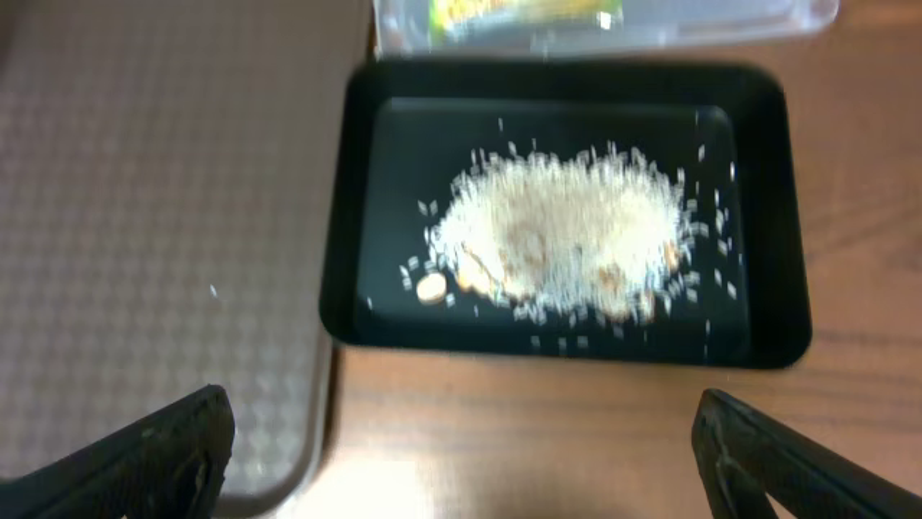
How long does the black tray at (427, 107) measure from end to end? approximately 10.7 inches
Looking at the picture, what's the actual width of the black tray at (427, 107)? approximately 7.4 inches
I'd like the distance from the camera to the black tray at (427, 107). approximately 13.0 inches
